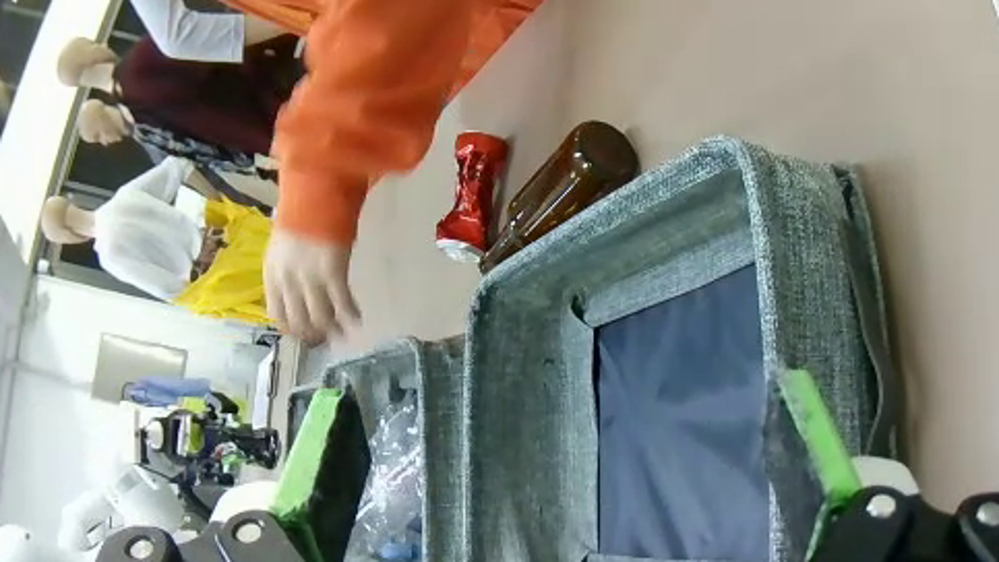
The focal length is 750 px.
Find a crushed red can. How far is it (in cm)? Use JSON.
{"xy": [480, 153], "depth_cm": 72.9}
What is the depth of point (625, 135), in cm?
56.3
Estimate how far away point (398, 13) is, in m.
0.596
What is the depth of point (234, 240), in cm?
256.6
